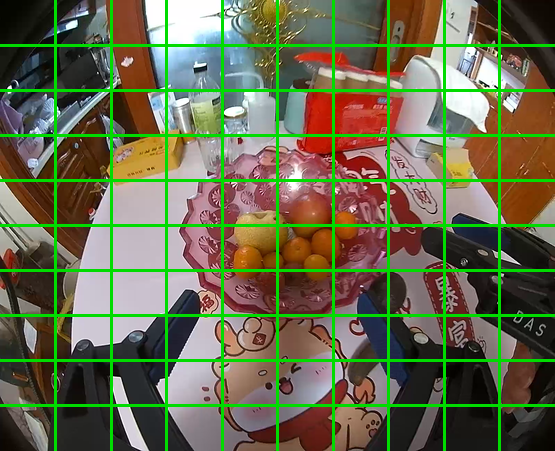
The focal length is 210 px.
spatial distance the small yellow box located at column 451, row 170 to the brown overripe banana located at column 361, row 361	517 mm
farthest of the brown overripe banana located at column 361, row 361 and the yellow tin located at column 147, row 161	The yellow tin
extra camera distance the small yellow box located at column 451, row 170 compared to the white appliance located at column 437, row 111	56 mm
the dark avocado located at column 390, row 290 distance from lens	241 mm
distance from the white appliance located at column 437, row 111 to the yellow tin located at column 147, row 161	693 mm
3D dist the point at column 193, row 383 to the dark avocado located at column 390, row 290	285 mm
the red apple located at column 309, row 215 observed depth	288 mm
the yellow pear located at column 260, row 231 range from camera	270 mm
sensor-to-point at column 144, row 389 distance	44 mm
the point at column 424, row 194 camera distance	411 mm
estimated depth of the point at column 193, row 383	213 mm
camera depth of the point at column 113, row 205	364 mm
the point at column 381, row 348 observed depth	77 mm
